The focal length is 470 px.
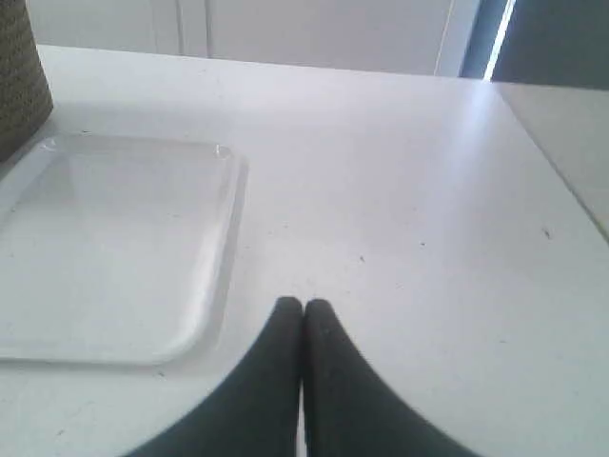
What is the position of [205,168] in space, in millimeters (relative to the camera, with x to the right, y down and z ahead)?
(-98, -39, 471)

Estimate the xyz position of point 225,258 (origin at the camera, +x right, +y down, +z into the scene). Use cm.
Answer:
(-6.2, 4.0, 37.0)

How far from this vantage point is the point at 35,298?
12.74 inches

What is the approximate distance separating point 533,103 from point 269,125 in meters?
0.372

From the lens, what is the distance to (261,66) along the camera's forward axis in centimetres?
70.4

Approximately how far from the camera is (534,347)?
1.052 ft

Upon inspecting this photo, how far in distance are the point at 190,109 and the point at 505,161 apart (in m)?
0.370

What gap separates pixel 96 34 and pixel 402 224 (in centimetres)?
67.1

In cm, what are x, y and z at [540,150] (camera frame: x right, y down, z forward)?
(27.0, -6.5, 54.0)

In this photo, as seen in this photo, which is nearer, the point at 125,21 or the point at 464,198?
the point at 464,198

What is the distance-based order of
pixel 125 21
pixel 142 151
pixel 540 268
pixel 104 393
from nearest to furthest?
pixel 104 393
pixel 540 268
pixel 142 151
pixel 125 21

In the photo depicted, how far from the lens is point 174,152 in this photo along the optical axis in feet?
1.614

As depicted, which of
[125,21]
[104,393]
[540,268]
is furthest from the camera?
[125,21]

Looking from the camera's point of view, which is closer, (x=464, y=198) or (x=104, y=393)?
(x=104, y=393)

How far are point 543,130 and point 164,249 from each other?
47.3cm

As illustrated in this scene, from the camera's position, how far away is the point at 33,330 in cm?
30.2

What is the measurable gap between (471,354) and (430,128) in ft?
1.075

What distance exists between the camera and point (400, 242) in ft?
1.308

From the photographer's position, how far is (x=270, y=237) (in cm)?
39.3

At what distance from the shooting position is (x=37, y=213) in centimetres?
39.6

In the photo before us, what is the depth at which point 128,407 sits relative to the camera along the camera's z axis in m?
0.267

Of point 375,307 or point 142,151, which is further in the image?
point 142,151

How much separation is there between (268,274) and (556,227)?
0.265 meters
